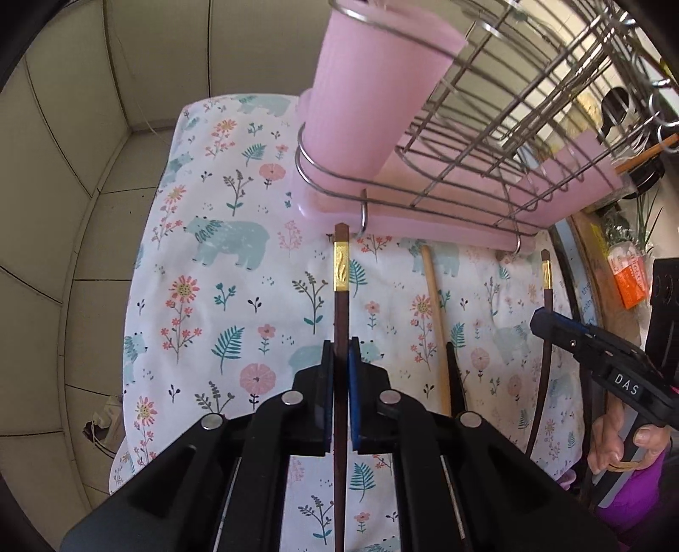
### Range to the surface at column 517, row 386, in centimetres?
19.4 centimetres.

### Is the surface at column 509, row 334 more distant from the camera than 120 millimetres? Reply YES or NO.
YES.

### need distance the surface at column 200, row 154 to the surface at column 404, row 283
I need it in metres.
0.208 metres.

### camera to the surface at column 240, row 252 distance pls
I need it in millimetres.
173 millimetres.

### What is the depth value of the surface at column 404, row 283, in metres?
0.200 metres.

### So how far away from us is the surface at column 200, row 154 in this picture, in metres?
0.189 metres.

